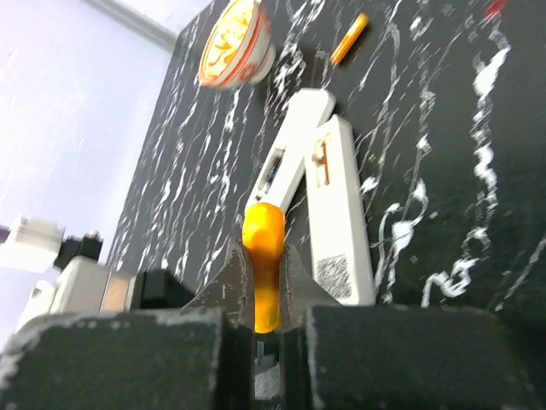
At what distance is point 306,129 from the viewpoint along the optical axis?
0.966 ft

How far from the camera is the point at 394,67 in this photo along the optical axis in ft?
0.846

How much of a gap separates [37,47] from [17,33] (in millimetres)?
35

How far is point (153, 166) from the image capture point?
66.2 cm

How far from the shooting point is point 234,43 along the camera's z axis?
438mm

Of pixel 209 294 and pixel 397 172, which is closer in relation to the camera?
pixel 209 294

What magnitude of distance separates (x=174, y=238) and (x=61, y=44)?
0.535 metres

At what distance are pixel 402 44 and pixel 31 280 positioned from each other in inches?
30.57

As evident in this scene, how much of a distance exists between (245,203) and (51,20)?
657 mm

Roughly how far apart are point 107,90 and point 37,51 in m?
0.137

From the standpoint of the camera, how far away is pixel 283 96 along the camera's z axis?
0.367 meters

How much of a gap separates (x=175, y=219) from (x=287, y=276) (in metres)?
0.428

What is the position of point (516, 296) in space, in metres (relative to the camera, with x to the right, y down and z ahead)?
(0.115, 0.042, 0.159)

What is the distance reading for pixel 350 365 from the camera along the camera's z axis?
0.106 feet

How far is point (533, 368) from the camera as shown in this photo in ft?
0.482

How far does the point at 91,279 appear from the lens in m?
0.130

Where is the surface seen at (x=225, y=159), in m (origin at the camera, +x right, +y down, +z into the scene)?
(-0.065, -0.063, 0.431)

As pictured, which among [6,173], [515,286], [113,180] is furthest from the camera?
[113,180]

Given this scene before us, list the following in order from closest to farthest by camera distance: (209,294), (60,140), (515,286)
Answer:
(209,294)
(515,286)
(60,140)

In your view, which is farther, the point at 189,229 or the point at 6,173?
the point at 6,173

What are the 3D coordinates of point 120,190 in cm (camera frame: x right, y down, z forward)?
(-36.0, -4.3, 76.9)

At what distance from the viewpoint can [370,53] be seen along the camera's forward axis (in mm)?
282

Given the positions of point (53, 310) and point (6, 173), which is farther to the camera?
point (6, 173)
